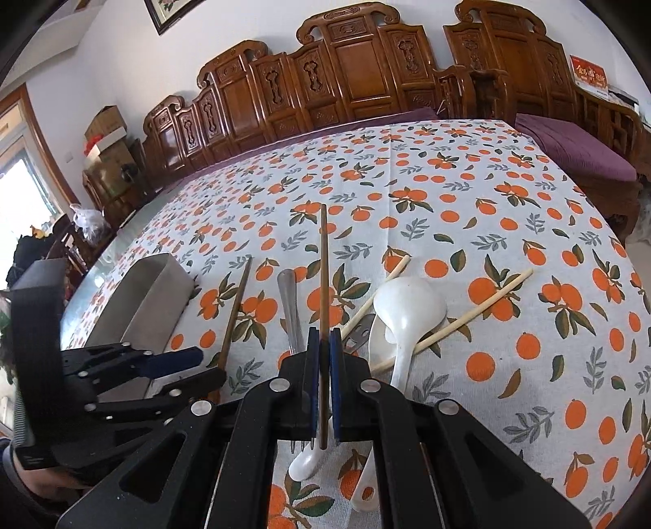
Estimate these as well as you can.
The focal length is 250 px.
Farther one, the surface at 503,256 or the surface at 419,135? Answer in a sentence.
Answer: That would be the surface at 419,135.
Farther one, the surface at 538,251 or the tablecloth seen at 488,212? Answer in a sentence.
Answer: That would be the tablecloth seen at 488,212.
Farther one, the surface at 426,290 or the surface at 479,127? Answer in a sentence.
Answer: That would be the surface at 479,127.
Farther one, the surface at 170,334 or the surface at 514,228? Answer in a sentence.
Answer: That would be the surface at 170,334.
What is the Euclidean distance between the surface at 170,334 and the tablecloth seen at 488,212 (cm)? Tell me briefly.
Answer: Just about 38.8 cm.
